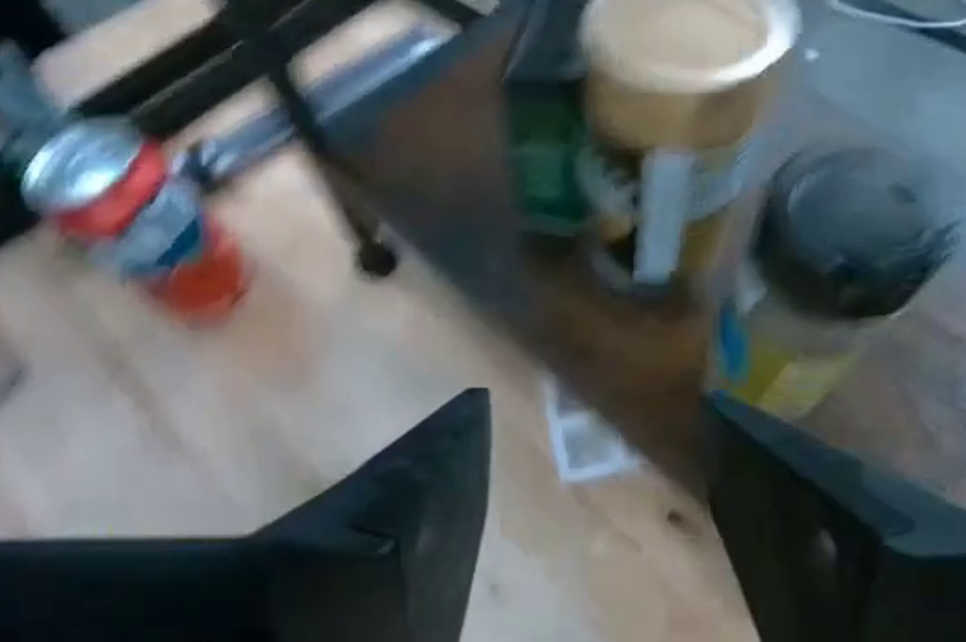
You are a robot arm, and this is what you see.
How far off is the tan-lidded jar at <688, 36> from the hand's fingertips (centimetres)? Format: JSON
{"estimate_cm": 12}
